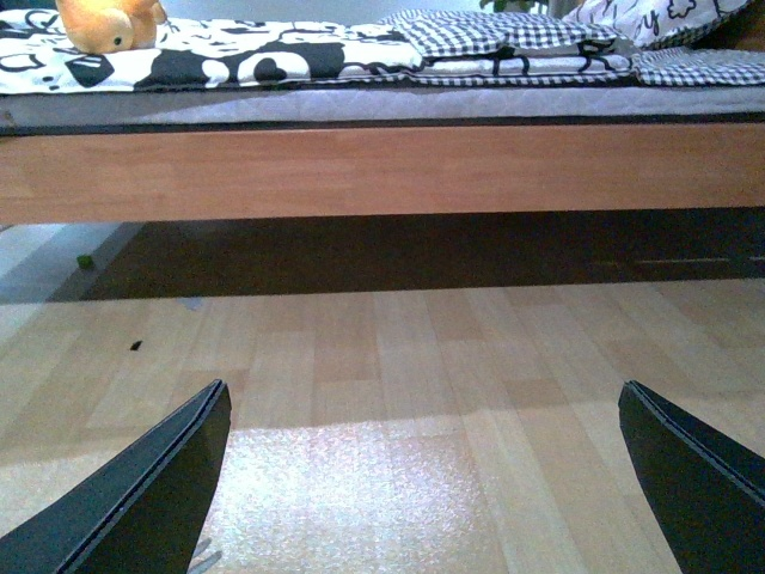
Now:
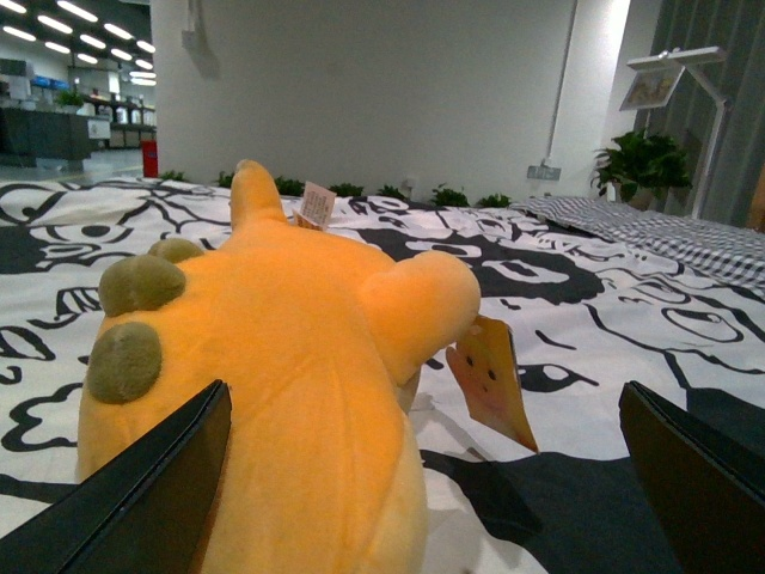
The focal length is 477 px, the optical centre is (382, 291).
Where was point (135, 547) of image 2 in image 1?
on the gripper
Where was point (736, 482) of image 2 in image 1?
on the gripper
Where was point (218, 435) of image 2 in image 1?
on the gripper
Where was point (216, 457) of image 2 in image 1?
on the gripper
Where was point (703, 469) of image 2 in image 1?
on the gripper
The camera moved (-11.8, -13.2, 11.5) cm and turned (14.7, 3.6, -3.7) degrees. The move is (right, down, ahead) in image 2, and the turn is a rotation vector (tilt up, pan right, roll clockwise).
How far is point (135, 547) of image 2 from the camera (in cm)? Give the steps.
Same point in image 1: it moves with the camera, so can't triangulate
Estimated depth ≈ 6.7 cm
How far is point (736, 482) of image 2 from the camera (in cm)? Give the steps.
Same point in image 1: it moves with the camera, so can't triangulate
Estimated depth ≈ 7.1 cm
